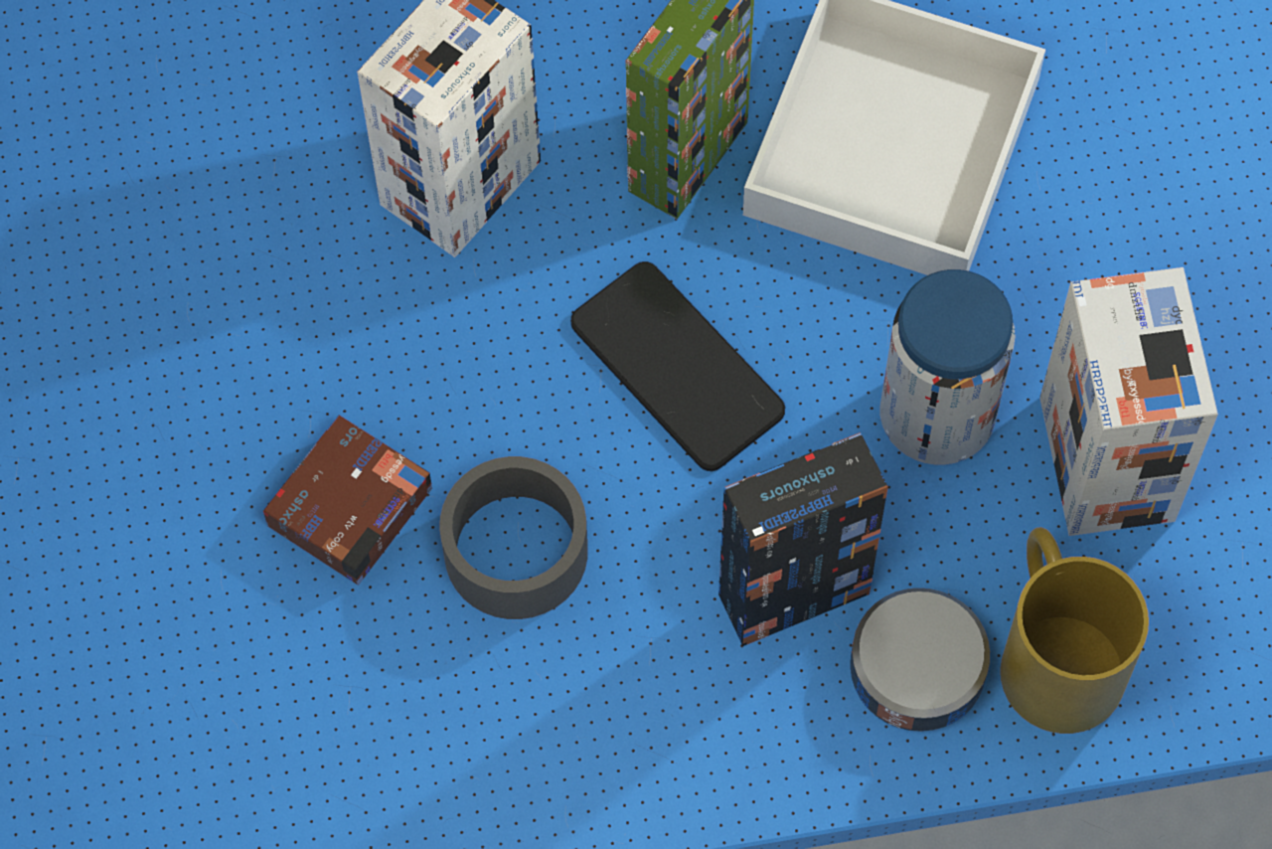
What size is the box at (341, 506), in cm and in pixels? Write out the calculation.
Real size ≈ 8.5 cm
Endpoints: (307, 551), (388, 446)
Size in pixels = √((388 − 307)² + (551 − 446)²) = 133 px
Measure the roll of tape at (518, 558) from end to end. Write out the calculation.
Real size ≈ 10.2 cm
Endpoints: (501, 457), (528, 617)
Size in pixels = √((528 − 501)² + (617 − 457)²) = 162 px
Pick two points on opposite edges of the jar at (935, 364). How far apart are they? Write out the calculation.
Real size ≈ 7.3 cm
Endpoints: (887, 357), (1006, 376)
Size in pixels = √((1006 − 887)² + (376 − 357)²) = 121 px
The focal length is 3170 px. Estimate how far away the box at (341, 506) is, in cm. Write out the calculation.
Distance from the camera = focal length × real size ÷ size in pixels = 3170 × 8.5 ÷ 133 = 202.6 cm
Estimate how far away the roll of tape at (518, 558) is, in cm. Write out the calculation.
Distance from the camera = focal length × real size ÷ size in pixels = 3170 × 10.2 ÷ 162 = 199.6 cm
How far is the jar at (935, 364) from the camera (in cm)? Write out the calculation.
Distance from the camera = focal length × real size ÷ size in pixels = 3170 × 7.3 ÷ 121 = 191.2 cm
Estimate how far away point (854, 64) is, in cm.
215.9
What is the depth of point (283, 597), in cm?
200.9
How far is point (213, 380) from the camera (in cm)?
207.1
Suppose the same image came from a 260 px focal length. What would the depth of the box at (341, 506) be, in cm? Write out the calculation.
Distance from the camera = focal length × real size ÷ size in pixels = 260 × 8.5 ÷ 133 = 16.6 cm
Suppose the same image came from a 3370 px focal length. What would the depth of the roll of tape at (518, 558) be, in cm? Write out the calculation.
Distance from the camera = focal length × real size ÷ size in pixels = 3370 × 10.2 ÷ 162 = 212.2 cm
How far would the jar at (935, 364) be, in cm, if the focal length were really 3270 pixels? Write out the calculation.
Distance from the camera = focal length × real size ÷ size in pixels = 3270 × 7.3 ÷ 121 = 197.3 cm
